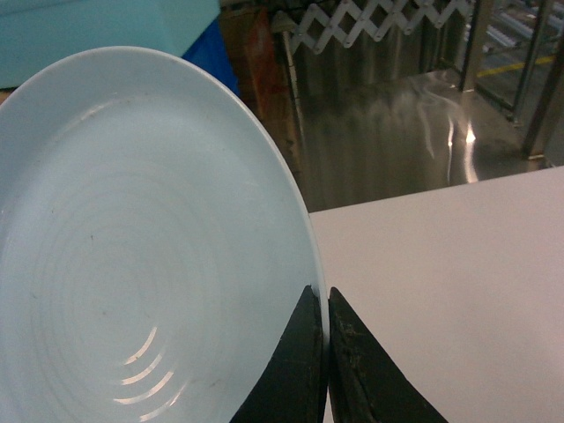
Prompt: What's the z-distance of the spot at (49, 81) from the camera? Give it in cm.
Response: 12.9 cm

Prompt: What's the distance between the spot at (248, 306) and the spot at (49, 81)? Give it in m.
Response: 0.110 m

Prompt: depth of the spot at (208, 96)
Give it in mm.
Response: 110 mm

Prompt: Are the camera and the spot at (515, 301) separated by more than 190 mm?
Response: yes

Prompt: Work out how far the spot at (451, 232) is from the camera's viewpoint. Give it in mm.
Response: 437 mm

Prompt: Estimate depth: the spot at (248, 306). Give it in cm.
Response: 11.5 cm

